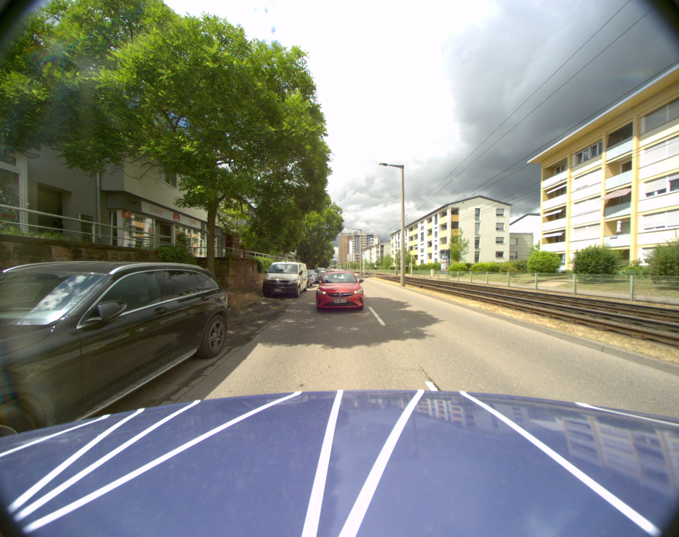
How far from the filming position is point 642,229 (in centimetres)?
1916

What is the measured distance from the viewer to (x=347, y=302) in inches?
311

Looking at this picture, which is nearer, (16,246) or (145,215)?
(16,246)

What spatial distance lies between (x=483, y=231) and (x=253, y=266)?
45.8 m

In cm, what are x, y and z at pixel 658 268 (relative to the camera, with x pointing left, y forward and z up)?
(-1584, 1188, 12)

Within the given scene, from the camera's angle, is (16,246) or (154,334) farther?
(16,246)

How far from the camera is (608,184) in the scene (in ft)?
70.5

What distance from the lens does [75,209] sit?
27.4 ft

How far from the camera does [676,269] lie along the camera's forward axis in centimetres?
1136

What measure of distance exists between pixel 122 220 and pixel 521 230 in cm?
6258

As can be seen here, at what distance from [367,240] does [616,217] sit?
112ft

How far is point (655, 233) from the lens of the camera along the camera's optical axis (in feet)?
59.8

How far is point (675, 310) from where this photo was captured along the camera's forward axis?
887 centimetres

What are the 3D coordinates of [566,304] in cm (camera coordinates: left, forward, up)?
(-974, 1030, -144)

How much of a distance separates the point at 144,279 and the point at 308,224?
30756mm

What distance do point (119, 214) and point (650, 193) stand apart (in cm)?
3495

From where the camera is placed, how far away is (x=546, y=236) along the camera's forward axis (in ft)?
93.8

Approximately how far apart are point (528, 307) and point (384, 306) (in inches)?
249

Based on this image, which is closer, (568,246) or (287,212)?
(287,212)

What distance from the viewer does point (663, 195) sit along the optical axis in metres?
17.7

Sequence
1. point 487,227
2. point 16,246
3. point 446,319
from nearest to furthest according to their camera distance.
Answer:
point 16,246 < point 446,319 < point 487,227

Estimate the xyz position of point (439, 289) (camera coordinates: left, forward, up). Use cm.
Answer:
(-770, 1858, -141)

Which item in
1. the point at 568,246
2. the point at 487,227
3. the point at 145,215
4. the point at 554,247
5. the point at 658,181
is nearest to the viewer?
the point at 145,215
